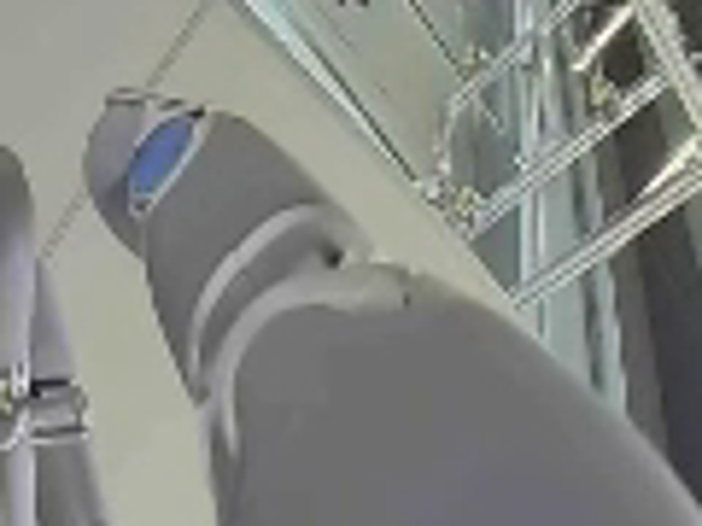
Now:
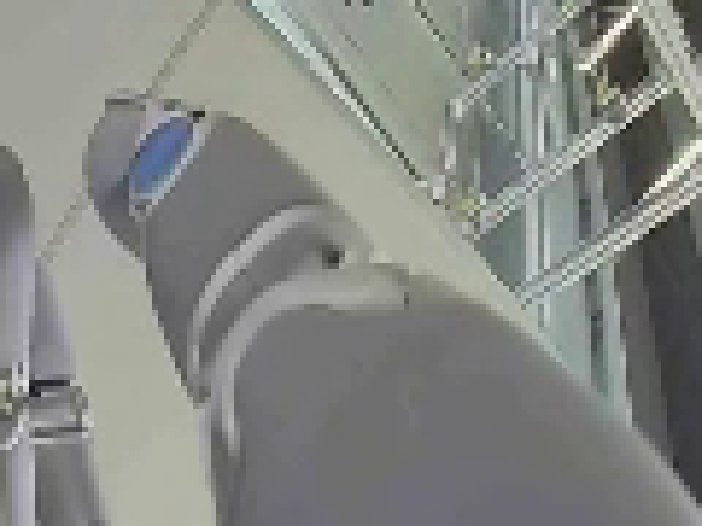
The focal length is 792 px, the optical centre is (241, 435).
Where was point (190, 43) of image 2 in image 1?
[186, 43]
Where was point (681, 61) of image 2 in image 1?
[676, 58]
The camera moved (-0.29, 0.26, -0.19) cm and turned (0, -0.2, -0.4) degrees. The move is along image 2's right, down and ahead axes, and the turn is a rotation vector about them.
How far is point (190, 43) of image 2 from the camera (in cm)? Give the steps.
Same point in image 1: (186, 43)
Lens distortion: too large to triangulate
Depth ≈ 142.5 cm
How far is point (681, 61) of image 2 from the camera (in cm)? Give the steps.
Same point in image 1: (676, 58)
Lens distortion: too large to triangulate
Depth ≈ 128.1 cm
